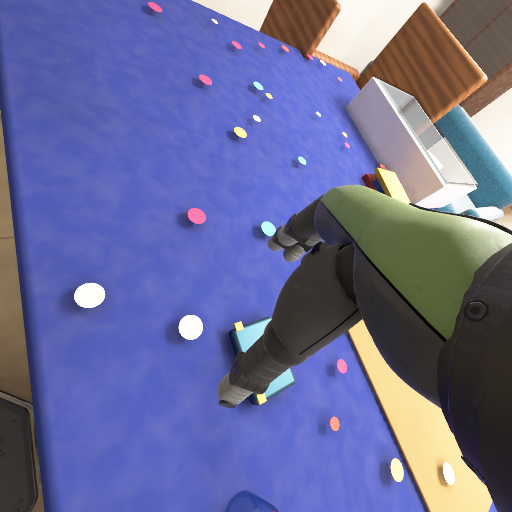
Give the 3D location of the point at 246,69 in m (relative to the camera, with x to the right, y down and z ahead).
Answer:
(-0.037, -0.717, 0.988)

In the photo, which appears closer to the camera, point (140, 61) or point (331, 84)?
point (140, 61)

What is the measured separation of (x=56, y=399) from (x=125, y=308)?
0.480 ft

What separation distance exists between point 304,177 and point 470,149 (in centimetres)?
271.4

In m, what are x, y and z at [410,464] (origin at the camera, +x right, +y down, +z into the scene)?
(0.348, 0.469, 0.579)

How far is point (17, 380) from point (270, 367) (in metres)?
1.16

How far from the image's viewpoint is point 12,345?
89.0 cm

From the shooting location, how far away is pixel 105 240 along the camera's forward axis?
18.45 inches

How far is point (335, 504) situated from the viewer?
1.549 feet

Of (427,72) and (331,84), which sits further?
(427,72)

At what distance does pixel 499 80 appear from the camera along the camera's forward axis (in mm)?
2438

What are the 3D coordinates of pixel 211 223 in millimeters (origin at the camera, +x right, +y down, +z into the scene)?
(-104, -76, 601)

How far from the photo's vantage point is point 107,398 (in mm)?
377

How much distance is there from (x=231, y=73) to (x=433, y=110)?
1280mm

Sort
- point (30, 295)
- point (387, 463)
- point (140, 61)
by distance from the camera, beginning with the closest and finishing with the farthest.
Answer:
point (30, 295) < point (387, 463) < point (140, 61)

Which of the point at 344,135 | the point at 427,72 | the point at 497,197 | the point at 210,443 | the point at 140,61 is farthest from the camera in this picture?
the point at 497,197

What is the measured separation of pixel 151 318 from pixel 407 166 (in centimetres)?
119.4

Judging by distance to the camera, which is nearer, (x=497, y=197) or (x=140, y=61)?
(x=140, y=61)

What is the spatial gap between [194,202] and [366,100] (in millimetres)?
1109

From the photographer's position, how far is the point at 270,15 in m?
1.47

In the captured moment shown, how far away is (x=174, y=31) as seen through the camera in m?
0.86

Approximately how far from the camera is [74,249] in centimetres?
43.8

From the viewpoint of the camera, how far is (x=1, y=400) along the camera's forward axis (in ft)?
2.16
